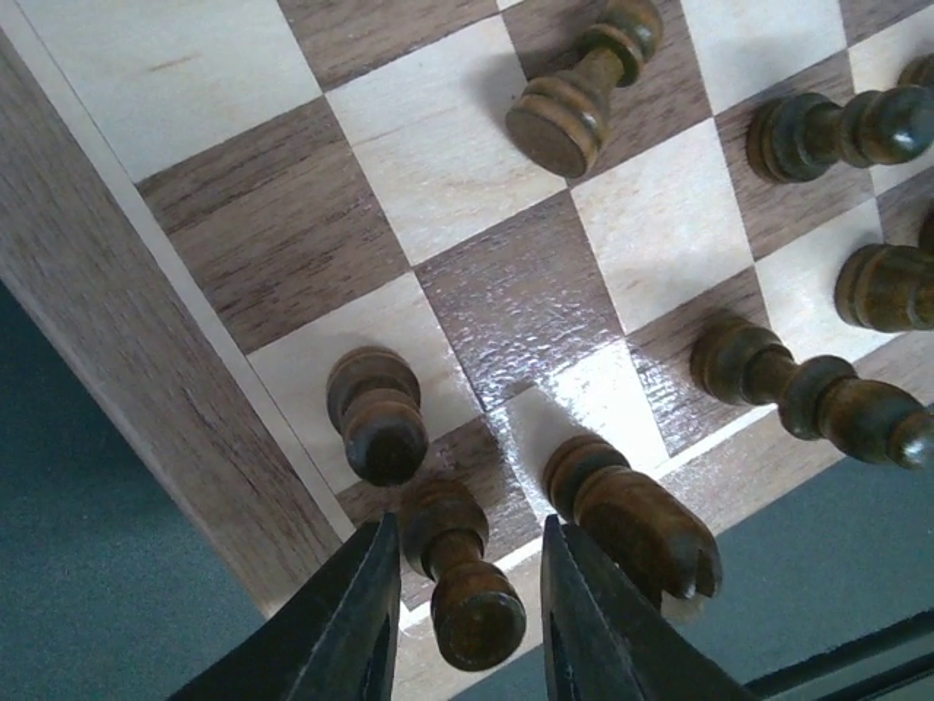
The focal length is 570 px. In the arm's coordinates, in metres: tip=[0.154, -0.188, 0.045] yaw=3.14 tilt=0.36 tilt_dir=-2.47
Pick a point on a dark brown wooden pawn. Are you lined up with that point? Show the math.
Dark brown wooden pawn: pixel (477, 612)
Where the gripper would land: (472, 552)
Error right in the picture ≈ -0.004 m
Error up in the picture ≈ 0.001 m
Picture right, in the arm's axes = (cos(yaw), sin(yaw)) = (cos(3.14), sin(3.14)) = (-1.000, 0.002)
Picture up, in the arm's axes = (-sin(yaw), cos(yaw)) = (-0.002, -1.000)
Move = error right × picture right + error up × picture up = -0.004 × (-1.000, 0.002) + 0.001 × (-0.002, -1.000) = (0.004, -0.001) m
Goal = tip + move = (0.154, -0.188) + (0.004, -0.001) = (0.158, -0.189) m
Distance to move = √(0.004² + (-0.001)²) = 0.004 m
Lined up (within 0.02 m)? 0.004 < 0.02, so yes
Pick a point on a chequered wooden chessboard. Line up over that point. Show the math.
Chequered wooden chessboard: pixel (315, 149)
Where the gripper would land: (472, 552)
Error right in the picture ≈ -0.022 m
Error up in the picture ≈ 0.065 m
Picture right, in the arm's axes = (cos(yaw), sin(yaw)) = (cos(3.14), sin(3.14)) = (-1.000, 0.002)
Picture up, in the arm's axes = (-sin(yaw), cos(yaw)) = (-0.002, -1.000)
Move = error right × picture right + error up × picture up = -0.022 × (-1.000, 0.002) + 0.065 × (-0.002, -1.000) = (0.022, -0.065) m
Goal = tip + move = (0.154, -0.188) + (0.022, -0.065) = (0.176, -0.253) m
Distance to move = √(0.022² + (-0.065)²) = 0.069 m
Lined up to begin with (within 0.02 m)? 0.069 ≥ 0.02, so no
